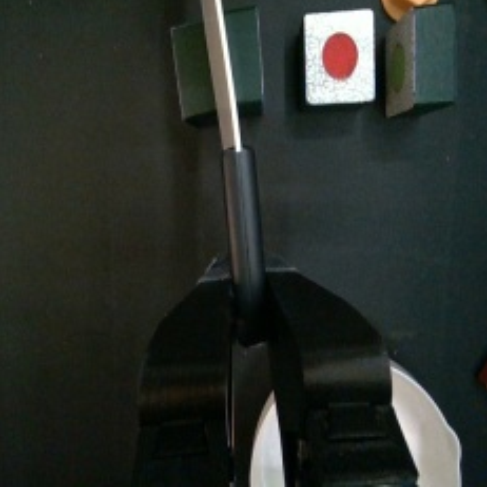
The true width of the dark green block at pixel (420, 49) is 3.2 cm.
